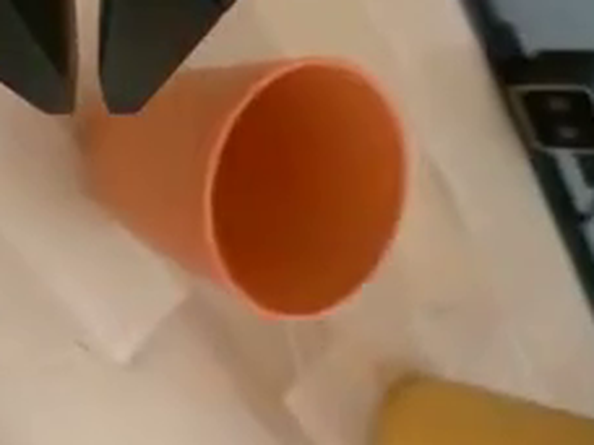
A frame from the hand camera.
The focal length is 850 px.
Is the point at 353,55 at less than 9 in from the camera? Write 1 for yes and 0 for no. 0
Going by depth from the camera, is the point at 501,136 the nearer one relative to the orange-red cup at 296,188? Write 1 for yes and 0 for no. 0
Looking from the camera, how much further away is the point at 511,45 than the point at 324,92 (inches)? 7.3 in.
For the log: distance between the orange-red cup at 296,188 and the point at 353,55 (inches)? 4.5 in.
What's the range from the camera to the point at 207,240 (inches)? 9.3 in.
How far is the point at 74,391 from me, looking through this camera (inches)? 13.0 in.
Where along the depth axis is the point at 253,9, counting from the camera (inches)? 13.9 in.
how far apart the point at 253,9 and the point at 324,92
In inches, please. 3.8 in.
